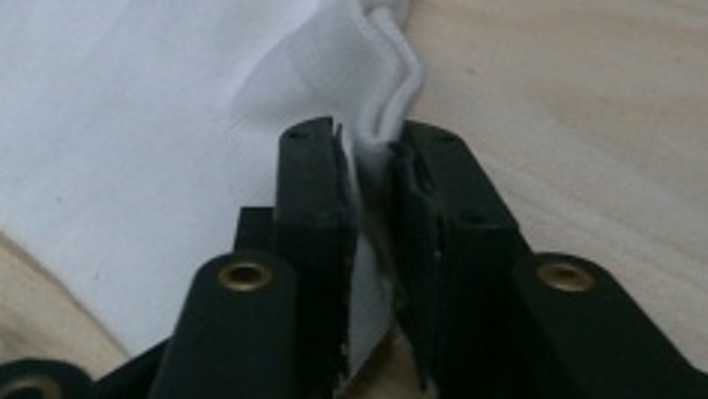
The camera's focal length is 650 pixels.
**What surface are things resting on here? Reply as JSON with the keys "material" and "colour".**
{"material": "wood", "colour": "light tan"}

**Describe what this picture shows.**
A black two-jawed gripper is pinching the edge of a piece of white fabric that lies on a pale wooden surface.

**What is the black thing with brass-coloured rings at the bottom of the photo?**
A two-jawed gripper

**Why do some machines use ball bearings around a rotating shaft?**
Ball bearings reduce friction by letting the shaft roll on small balls instead of sliding against its support.

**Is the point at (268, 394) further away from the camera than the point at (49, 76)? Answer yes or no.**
no

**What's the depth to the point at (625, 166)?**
4.6 in

